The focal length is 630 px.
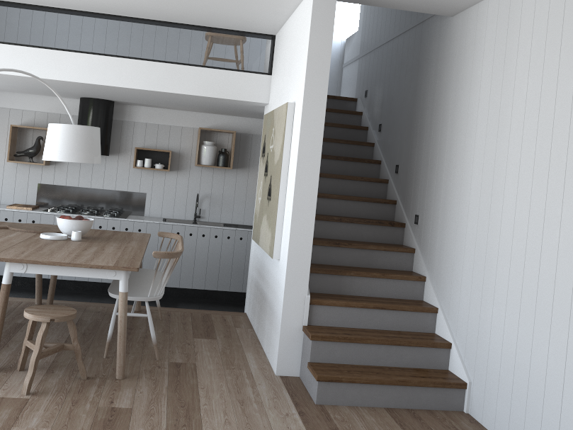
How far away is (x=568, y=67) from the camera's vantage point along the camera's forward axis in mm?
3458

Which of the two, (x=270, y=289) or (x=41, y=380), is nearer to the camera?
(x=41, y=380)

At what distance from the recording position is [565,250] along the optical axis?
11.1 feet

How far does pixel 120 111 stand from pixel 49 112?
87cm

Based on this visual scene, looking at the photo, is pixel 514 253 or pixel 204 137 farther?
pixel 204 137

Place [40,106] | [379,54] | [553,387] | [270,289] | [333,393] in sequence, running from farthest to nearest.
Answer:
[40,106] → [379,54] → [270,289] → [333,393] → [553,387]

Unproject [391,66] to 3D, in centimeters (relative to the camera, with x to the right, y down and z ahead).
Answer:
(107, -151, 635)

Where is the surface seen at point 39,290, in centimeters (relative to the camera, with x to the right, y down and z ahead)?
(-234, 72, 591)

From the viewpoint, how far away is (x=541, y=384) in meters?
3.54

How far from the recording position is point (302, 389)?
440 cm

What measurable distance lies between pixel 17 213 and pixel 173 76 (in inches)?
105

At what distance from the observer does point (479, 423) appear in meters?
4.15

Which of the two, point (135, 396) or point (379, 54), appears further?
point (379, 54)

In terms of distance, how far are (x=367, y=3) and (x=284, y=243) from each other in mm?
1971

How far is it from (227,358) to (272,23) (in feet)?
9.90

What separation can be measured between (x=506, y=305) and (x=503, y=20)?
6.14 feet

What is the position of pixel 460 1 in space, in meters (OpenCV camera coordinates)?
(1.28, -1.57, 4.56)

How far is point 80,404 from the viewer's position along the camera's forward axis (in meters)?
3.72

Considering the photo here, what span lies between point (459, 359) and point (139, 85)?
3.79 metres

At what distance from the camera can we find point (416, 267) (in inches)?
209

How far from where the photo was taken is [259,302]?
5700 mm

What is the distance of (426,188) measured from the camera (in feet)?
17.2

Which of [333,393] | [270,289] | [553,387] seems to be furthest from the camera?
[270,289]
